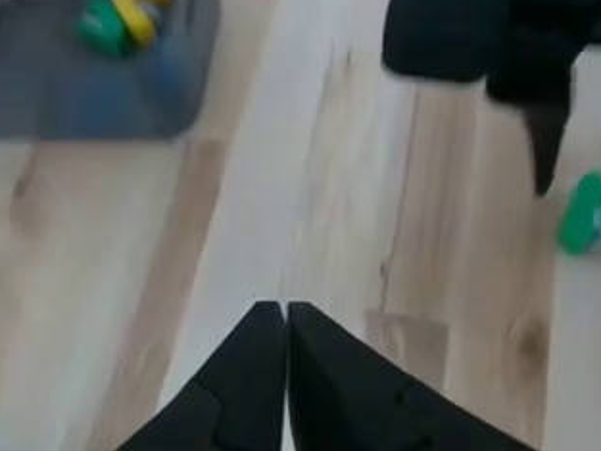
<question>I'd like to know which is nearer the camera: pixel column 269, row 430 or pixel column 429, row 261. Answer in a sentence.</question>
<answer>Comparing how far pixel column 269, row 430 and pixel column 429, row 261 are from the camera, the nearer is pixel column 269, row 430.</answer>
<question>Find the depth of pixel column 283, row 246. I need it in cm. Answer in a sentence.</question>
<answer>The estimated depth of pixel column 283, row 246 from the camera is 33.3 centimeters.</answer>
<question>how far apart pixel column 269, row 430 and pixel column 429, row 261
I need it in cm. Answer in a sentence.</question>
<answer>The real-world distance between pixel column 269, row 430 and pixel column 429, row 261 is approximately 26.5 centimeters.</answer>
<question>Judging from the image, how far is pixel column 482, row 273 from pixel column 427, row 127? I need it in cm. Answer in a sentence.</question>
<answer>A straight line from pixel column 482, row 273 to pixel column 427, row 127 would be 8.8 centimeters long.</answer>
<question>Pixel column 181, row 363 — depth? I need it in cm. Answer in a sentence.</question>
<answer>In camera coordinates, pixel column 181, row 363 has a depth of 31.3 centimeters.</answer>
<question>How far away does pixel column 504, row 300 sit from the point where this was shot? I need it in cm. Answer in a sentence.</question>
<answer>The camera sees pixel column 504, row 300 at a depth of 30.9 centimeters.</answer>
